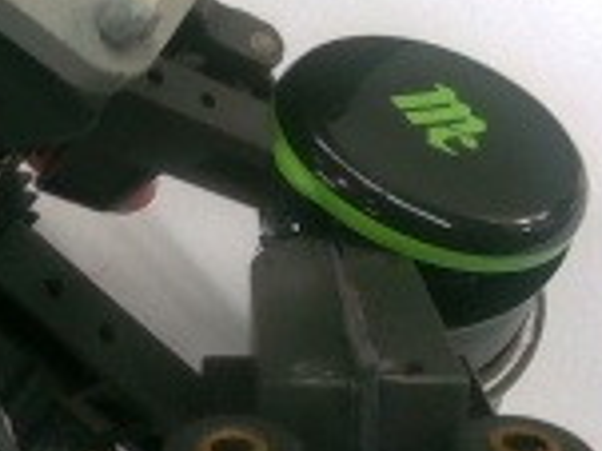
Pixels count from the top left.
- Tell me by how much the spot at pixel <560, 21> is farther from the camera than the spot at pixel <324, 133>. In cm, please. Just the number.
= 16.1
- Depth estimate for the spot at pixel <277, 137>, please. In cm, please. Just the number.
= 11.2
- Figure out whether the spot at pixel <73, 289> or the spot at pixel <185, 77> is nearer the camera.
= spot at pixel <73, 289>
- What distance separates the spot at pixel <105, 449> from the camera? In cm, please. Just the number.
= 11.6
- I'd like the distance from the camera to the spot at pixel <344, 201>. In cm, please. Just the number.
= 9.7
